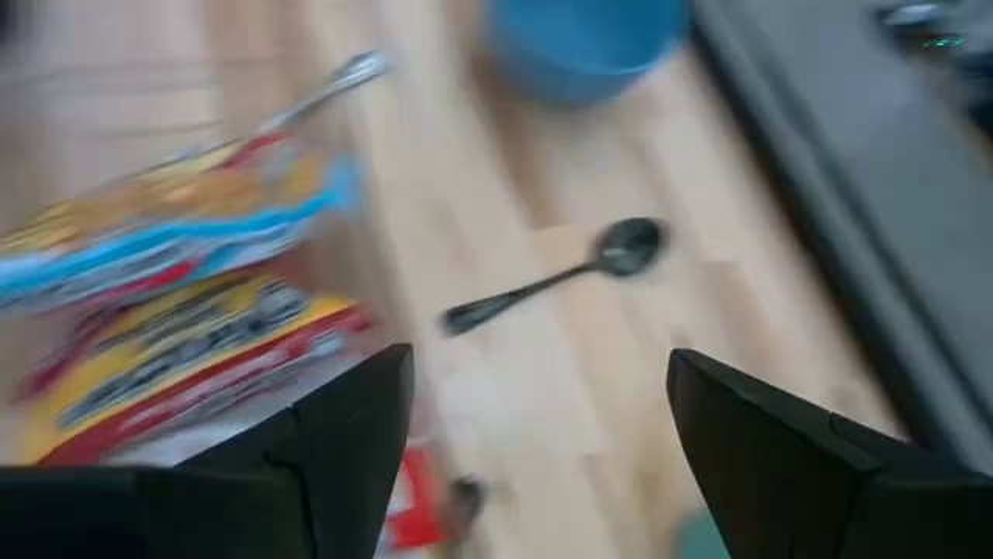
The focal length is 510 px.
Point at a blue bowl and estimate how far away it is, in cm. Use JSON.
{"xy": [574, 47], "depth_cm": 41.5}
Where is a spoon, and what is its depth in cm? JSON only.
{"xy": [629, 246], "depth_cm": 34.5}
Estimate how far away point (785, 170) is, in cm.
41.6
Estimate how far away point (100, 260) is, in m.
0.171
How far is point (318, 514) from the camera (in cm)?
6.3
